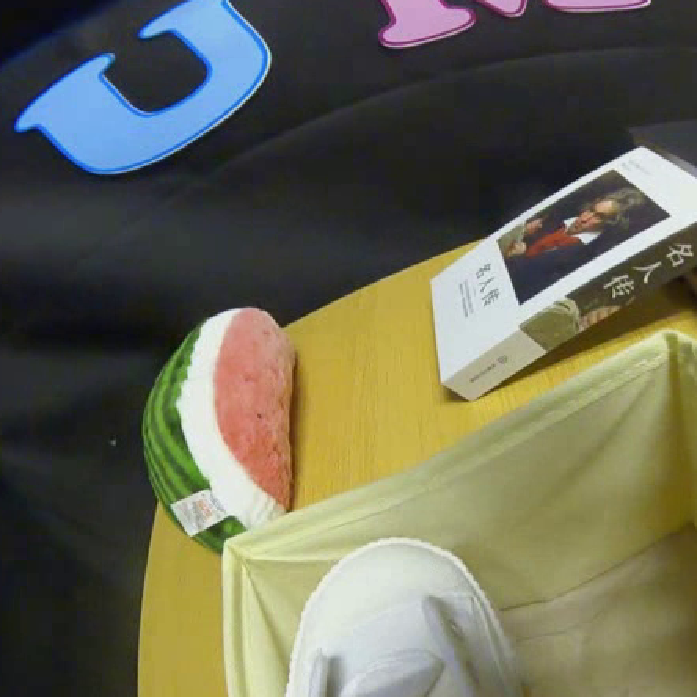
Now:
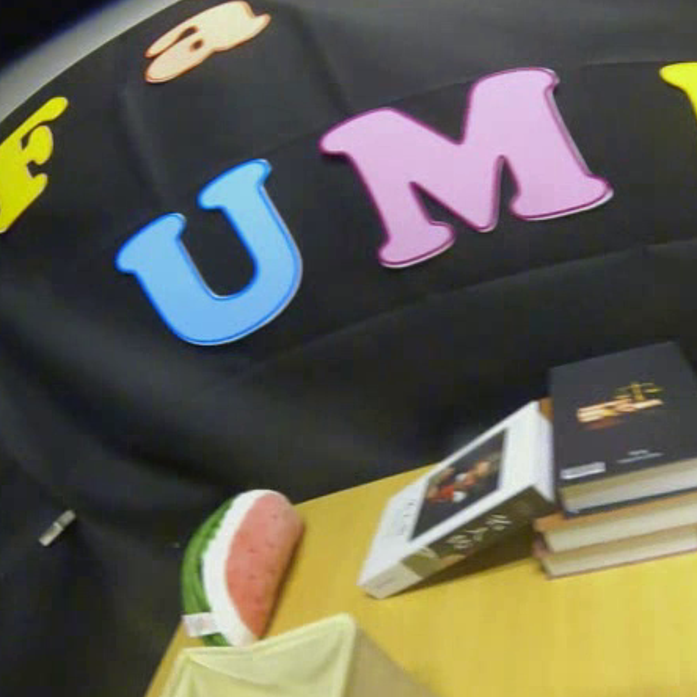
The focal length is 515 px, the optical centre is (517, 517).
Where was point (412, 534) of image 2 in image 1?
[517, 296]
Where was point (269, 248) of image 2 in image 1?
[228, 52]
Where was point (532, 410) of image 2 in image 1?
[641, 155]
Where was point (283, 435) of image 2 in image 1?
[241, 253]
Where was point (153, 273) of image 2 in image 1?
[62, 120]
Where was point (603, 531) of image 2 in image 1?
out of view
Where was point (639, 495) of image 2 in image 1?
out of view
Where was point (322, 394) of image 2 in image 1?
[294, 191]
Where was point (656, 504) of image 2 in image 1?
out of view
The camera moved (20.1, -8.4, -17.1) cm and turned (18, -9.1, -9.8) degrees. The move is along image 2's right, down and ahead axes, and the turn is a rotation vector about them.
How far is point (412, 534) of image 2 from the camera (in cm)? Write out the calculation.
Same point in image 1: (517, 296)
Lens distortion: too large to triangulate
Depth ≈ 55.5 cm
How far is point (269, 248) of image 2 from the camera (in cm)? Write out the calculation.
Same point in image 1: (228, 52)
Lens distortion: too large to triangulate
Depth ≈ 60.6 cm
